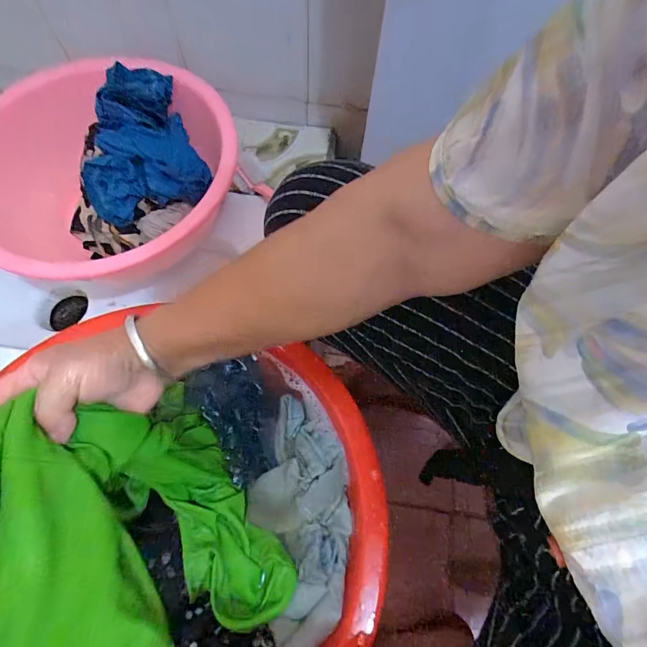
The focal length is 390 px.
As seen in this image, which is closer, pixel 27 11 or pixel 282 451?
pixel 282 451

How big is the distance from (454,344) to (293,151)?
499mm

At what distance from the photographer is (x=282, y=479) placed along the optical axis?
39.4 cm

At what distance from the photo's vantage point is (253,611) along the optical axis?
33.2cm

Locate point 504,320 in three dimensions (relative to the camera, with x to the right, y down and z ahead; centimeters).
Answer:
(14.8, -0.2, 32.1)

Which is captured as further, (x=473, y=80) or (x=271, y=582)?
(x=473, y=80)

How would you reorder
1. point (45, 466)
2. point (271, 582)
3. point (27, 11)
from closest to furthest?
point (45, 466) < point (271, 582) < point (27, 11)

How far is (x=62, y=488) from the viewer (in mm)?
233

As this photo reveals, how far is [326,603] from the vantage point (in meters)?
0.335

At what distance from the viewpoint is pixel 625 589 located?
156 millimetres

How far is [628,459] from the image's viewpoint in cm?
16.2

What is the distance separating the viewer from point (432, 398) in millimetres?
358

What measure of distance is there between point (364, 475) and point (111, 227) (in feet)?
1.515

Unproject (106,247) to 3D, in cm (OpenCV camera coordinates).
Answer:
(-31.6, -11.1, 56.5)

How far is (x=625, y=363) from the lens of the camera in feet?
0.515

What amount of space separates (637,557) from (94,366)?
0.294 m

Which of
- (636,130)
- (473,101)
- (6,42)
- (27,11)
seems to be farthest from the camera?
(6,42)

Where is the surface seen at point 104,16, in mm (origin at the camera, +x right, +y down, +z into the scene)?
(-335, -469, 587)

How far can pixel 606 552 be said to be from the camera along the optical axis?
6.27 inches

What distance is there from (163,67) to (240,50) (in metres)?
0.113

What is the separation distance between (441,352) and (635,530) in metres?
0.187

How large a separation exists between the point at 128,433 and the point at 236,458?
0.140 metres
